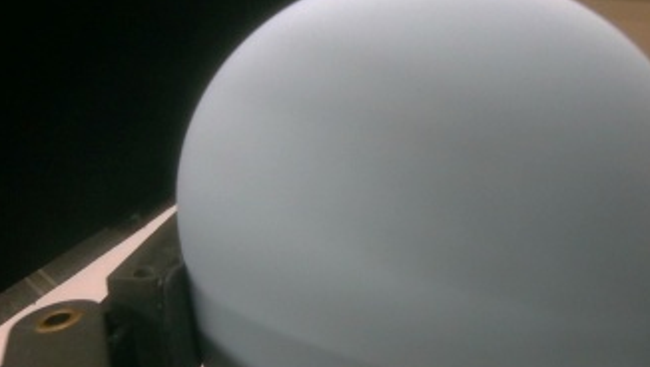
Between the blue dome near (439, 198) and the spot at pixel (184, 94), how much farther out is the latter, in inches? Roughly is fine. 48
Of the two, the spot at pixel (276, 334) and the spot at pixel (20, 164), which one is farther back? spot at pixel (20, 164)
Please tell me the depth of the spot at pixel (222, 90) as seen from the camera. Report lengths in inches. Roughly is fine. 3
Range to the spot at pixel (174, 100), in inches? Roughly is fine. 50
2in: is the spot at pixel (268, 102) farther than that from the camera? yes
